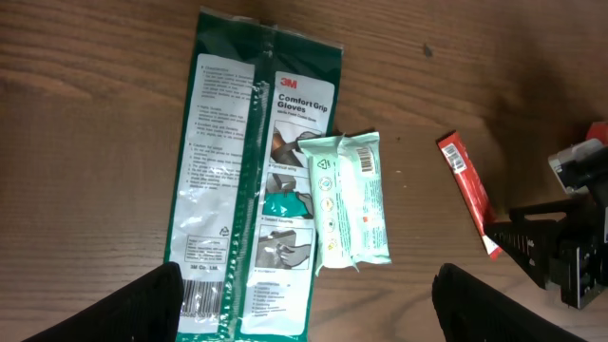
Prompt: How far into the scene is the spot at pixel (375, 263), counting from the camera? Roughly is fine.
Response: 12 inches.

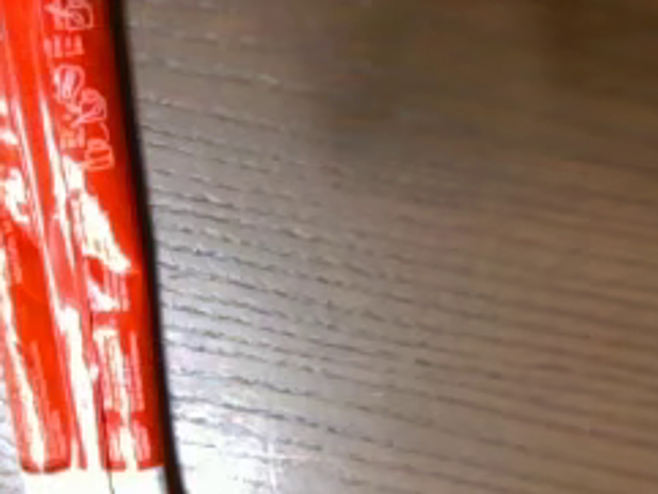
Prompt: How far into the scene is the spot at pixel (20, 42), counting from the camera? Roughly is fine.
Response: 6 inches.

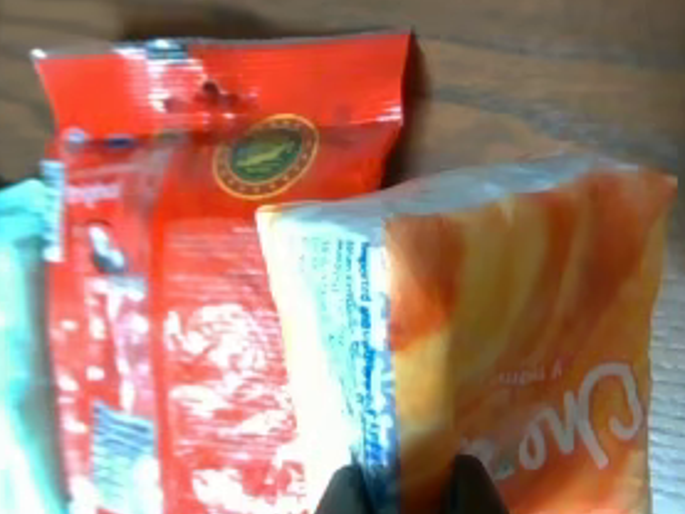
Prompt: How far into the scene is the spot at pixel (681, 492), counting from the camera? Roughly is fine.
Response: 7 inches.

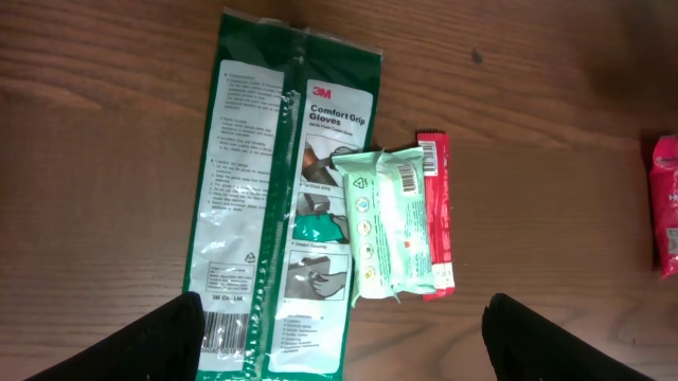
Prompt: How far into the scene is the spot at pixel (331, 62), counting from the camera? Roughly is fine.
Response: 12 inches.

